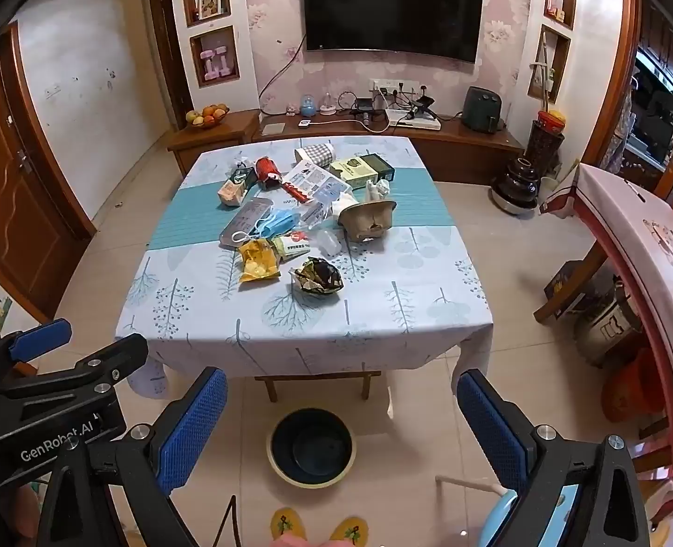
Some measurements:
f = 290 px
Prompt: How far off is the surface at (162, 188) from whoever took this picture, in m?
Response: 1.9

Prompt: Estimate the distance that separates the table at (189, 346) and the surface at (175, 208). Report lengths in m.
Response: 0.4

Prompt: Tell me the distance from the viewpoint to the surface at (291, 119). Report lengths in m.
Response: 1.8

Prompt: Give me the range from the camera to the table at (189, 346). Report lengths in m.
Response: 0.4

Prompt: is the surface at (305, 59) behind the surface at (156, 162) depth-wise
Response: No

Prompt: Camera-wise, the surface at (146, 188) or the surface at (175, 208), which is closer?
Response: surface at (175, 208)

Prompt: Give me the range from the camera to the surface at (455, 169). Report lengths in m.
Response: 1.8

